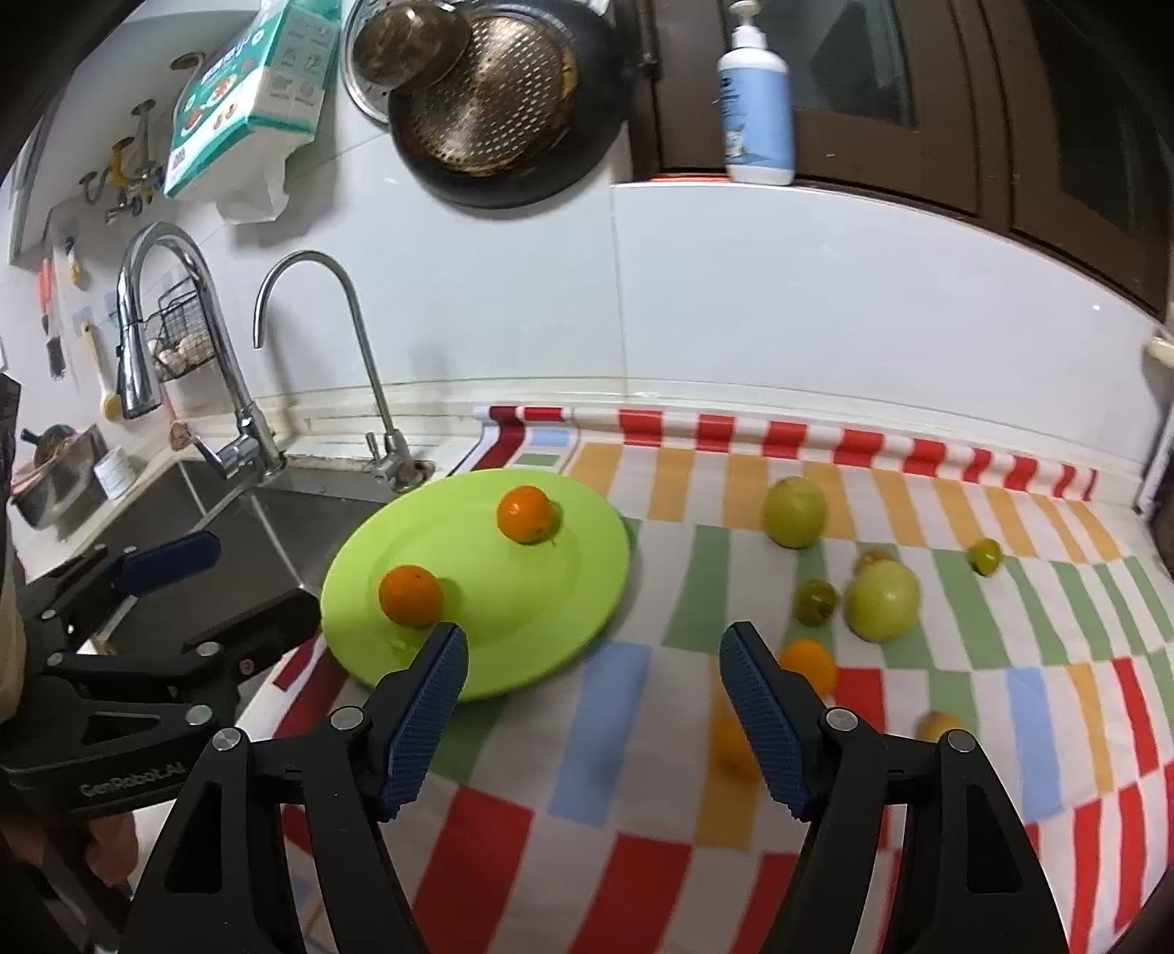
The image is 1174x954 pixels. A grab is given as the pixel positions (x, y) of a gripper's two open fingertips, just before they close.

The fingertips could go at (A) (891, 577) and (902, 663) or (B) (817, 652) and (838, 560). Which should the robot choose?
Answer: A

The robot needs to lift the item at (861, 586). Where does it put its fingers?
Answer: [[816, 610], [927, 602]]

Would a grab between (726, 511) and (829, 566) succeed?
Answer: No

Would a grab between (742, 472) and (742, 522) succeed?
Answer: No

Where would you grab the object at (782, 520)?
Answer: [[738, 528], [838, 511]]

